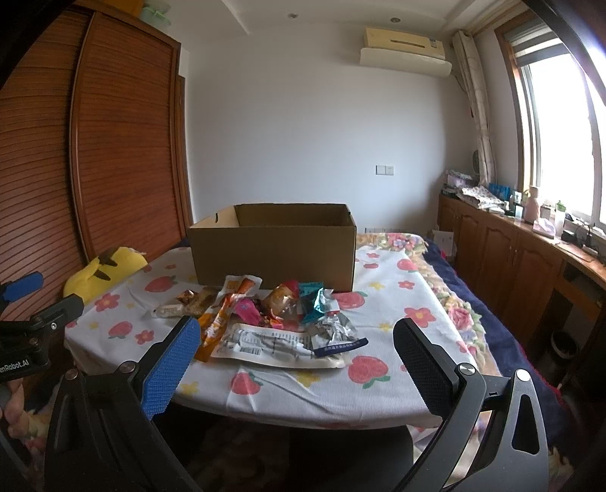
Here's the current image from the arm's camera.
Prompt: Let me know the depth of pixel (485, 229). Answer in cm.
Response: 123.4cm

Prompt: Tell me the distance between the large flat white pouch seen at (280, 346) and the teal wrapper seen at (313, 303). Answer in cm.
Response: 9.1cm

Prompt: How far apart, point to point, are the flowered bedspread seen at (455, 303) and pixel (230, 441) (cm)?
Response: 85.0cm

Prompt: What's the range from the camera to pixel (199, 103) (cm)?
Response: 189.4cm

